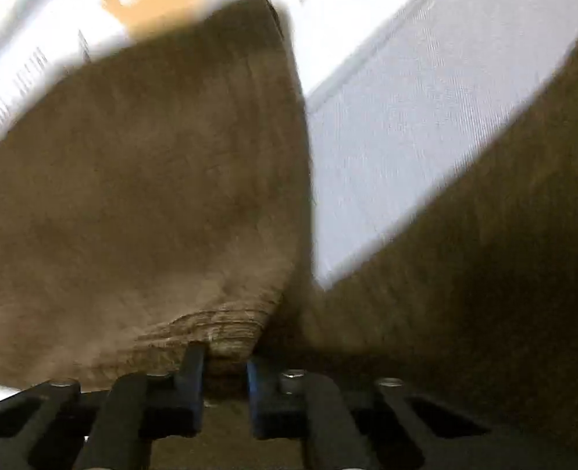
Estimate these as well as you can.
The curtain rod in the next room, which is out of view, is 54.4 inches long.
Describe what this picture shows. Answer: A close-up, slightly blurry view of dark brown fabric bunched up at the black fingers of a gripper, with a pale grey and white surface behind it.
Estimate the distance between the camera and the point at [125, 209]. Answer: About 7.8 in.
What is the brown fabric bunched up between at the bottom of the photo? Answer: The black gripper fingers
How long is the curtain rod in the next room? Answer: 54.4 inches
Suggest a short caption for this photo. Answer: Gripper holding brown fabric
